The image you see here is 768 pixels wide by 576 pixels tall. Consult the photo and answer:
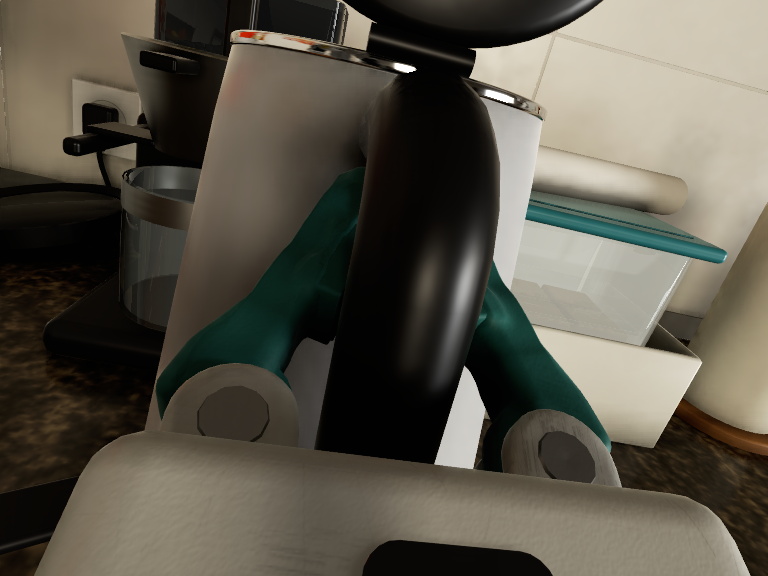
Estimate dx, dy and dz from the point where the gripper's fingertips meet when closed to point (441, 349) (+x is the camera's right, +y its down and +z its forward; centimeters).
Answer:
(0.7, 3.0, -4.6)

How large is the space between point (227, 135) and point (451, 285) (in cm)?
11.0

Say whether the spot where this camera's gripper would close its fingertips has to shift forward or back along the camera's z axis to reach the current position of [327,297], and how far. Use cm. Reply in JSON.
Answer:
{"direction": "back", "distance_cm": 3.4}

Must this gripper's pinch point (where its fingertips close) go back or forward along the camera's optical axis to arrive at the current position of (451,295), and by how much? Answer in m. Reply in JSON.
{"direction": "back", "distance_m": 0.049}

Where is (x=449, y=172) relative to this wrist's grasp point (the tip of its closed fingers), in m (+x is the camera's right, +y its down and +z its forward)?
(0.007, 0.003, -0.049)

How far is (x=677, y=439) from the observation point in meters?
0.453

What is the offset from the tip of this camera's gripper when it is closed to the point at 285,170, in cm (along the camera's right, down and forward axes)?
(-3.1, -1.4, 1.6)

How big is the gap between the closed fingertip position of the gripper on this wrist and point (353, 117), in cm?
3.0

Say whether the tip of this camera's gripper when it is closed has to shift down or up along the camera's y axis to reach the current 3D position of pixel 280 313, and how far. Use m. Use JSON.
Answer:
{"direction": "down", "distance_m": 0.025}

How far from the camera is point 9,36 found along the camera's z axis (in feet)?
1.851

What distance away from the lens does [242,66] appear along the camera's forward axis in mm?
146

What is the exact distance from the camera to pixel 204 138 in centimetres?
32.6

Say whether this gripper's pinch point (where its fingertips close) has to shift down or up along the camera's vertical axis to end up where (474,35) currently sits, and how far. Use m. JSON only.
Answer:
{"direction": "up", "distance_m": 0.045}

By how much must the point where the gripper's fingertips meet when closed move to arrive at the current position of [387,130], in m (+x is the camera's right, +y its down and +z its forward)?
(-0.002, -0.006, -0.042)

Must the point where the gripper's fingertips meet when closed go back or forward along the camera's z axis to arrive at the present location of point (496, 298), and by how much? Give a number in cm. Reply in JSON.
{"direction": "back", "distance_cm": 2.6}

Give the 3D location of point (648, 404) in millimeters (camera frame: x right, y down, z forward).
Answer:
(228, 100, 408)

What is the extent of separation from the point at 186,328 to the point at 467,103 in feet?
0.420

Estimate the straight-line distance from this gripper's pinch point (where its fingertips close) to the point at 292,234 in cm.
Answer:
3.5

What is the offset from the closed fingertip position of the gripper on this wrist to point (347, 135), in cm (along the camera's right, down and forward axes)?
(-1.3, -2.2, 1.0)

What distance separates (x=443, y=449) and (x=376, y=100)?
125 millimetres
